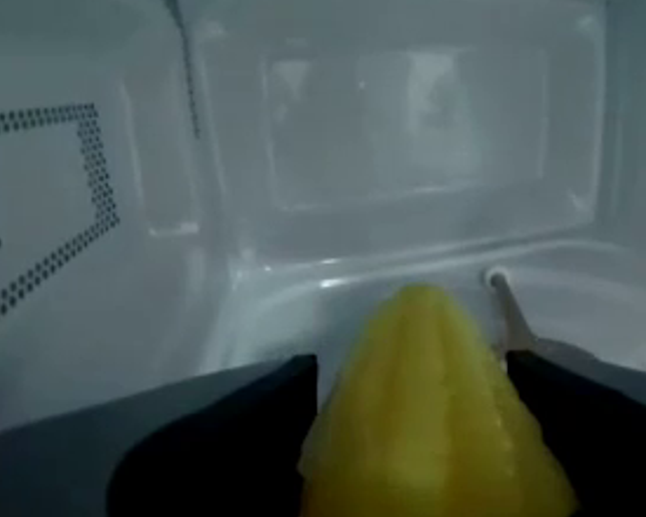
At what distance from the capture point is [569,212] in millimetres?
242

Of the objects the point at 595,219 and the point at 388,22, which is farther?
the point at 595,219

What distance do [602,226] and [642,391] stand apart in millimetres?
245

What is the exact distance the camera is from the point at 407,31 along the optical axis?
18.5 cm

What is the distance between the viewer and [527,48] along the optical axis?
186mm

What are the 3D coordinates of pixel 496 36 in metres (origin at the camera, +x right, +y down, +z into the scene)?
(0.110, -0.146, 0.184)

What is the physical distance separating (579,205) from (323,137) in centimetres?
21.4

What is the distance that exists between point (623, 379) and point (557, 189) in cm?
23.1

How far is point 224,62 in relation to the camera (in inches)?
7.60

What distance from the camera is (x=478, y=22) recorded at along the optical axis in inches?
7.06

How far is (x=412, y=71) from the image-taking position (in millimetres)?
199

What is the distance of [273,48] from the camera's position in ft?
0.624

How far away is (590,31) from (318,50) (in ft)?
0.653

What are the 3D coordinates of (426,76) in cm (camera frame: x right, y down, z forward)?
(6.3, -11.7, 20.0)

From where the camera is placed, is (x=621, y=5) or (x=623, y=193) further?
(x=623, y=193)

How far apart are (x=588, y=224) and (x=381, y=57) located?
0.711 feet

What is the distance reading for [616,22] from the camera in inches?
6.16

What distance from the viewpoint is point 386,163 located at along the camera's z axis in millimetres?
230

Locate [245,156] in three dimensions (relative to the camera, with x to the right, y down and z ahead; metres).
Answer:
(-0.051, -0.063, 0.223)

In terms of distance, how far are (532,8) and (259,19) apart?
180 mm
